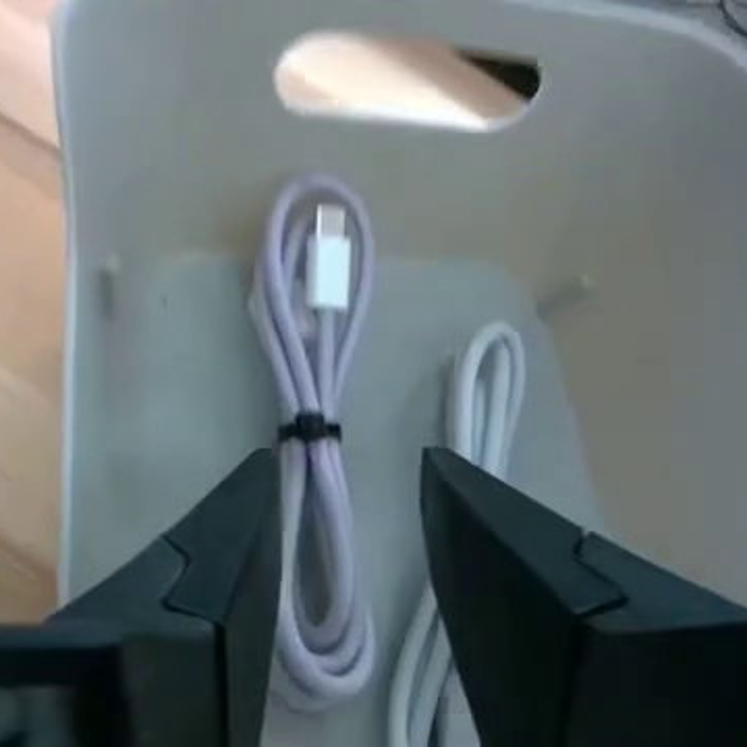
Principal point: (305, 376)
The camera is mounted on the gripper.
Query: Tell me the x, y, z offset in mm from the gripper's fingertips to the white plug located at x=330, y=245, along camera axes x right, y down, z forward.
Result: [-4, -47, 46]
